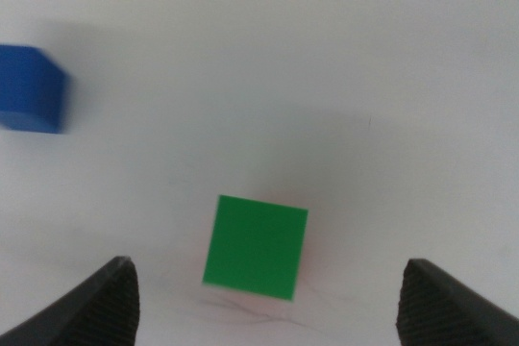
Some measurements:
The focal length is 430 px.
<question>Teleop here, how wide is the green cube @ column 255, row 247 so I can set the jaws?</question>
<answer>2.0 inches</answer>
<question>Which is closer to where the photo was taken from, the green cube @ column 255, row 247 or the blue cube @ column 16, row 88?</question>
<answer>the green cube</answer>
